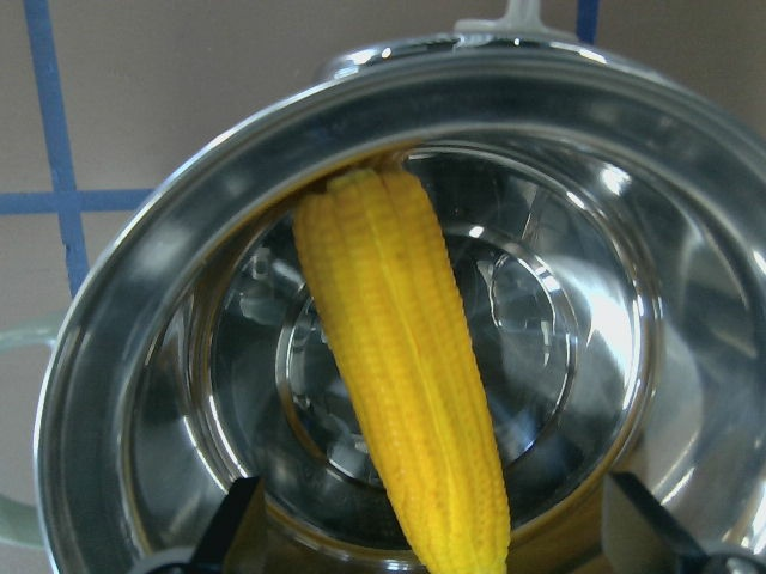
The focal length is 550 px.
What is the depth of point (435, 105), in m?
0.138
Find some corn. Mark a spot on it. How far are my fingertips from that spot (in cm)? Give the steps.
Where the fingertips would meet: at (429, 487), depth ≈ 16.0 cm
Corn: at (374, 257), depth ≈ 18.0 cm
Forward = object depth - fingertip depth = 18.0 - 16.0 = 2.0 cm
Right of the fingertips ≈ -1.6 cm
Down from the fingertips ≈ -6.8 cm
Total distance = √(forward² + right² + down²) = √(2.0² + (-1.6)² + (-6.8)²) = 7.3 cm
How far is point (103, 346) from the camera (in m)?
0.141
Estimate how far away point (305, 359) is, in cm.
24.2
